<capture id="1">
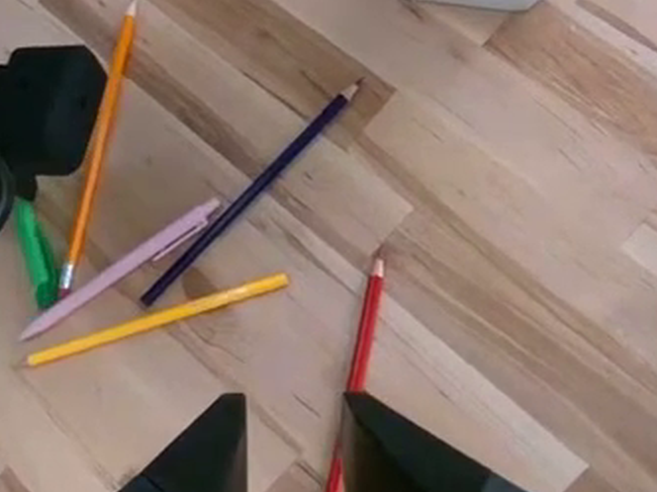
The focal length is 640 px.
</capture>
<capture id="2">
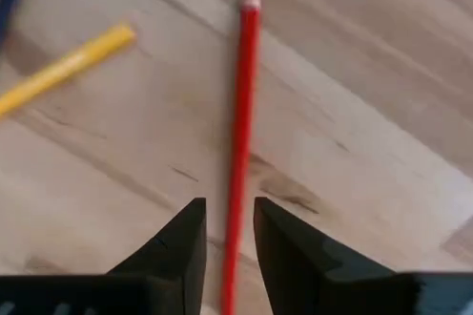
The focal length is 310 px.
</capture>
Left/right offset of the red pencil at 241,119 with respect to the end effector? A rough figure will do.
For the fingers to line up with the red pencil at 241,119, the hand should shift 6 mm to the right.
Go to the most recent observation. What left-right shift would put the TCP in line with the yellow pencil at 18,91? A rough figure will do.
The left-right offset of the yellow pencil at 18,91 with respect to the end effector is 95 mm to the left.
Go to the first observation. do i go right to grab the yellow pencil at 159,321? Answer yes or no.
No
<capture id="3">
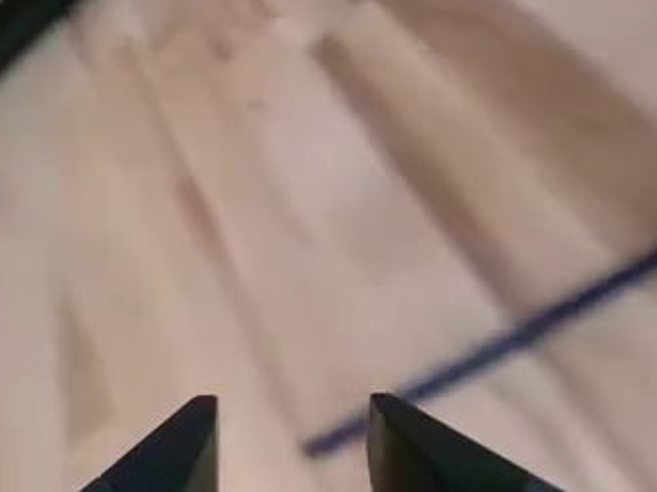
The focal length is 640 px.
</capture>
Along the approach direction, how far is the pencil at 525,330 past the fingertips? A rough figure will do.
Only counting the approach direction, the pencil at 525,330 is forward of the fingertip plane by 124 mm.
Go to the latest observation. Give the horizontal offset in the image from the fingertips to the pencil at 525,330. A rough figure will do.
The side-to-side move that centers the gripper on the pencil at 525,330 is 95 mm to the right.
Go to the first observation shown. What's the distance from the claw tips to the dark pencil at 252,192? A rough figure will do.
From the fingertips, the distance to the dark pencil at 252,192 comes to 261 mm.
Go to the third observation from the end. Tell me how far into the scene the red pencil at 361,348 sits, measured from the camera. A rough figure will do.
The range from the camera to the red pencil at 361,348 is 330 mm.
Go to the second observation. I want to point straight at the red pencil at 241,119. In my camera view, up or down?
Seen from the hand camera, aiming at the red pencil at 241,119 calls for a shift up.
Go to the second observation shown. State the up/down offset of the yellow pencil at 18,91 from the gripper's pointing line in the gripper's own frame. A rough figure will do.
The up/down offset of the yellow pencil at 18,91 from the tool axis, in the tool frame, is 35 mm up.
